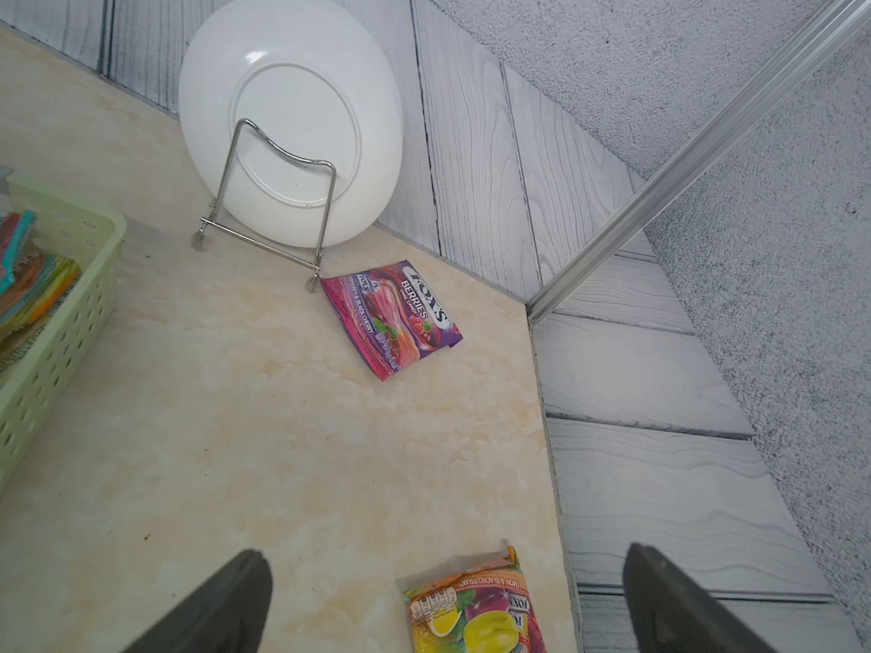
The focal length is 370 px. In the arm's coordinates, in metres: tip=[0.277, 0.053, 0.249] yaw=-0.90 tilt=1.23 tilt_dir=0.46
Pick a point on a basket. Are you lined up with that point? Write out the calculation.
Basket: at (78, 229)
Going straight down, the gripper lands at: (274, 635)
Error right in the image ≈ -0.209 m
Error up in the image ≈ 0.204 m
Image right, in the arm's axes = (cos(yaw), sin(yaw)) = (cos(-0.90), sin(-0.90)) = (0.622, -0.783)
Image up, in the arm's axes = (-sin(yaw), cos(yaw)) = (0.783, 0.622)
Move = error right × image right + error up × image up = -0.209 × (0.622, -0.783) + 0.204 × (0.783, 0.622) = (0.030, 0.291) m
Target = tip + move = (0.277, 0.053) + (0.030, 0.291) = (0.307, 0.344) m
Length of the move = √(0.030² + 0.291²) = 0.293 m
Lined up (within 0.02 m)? 0.293 ≥ 0.02, so no
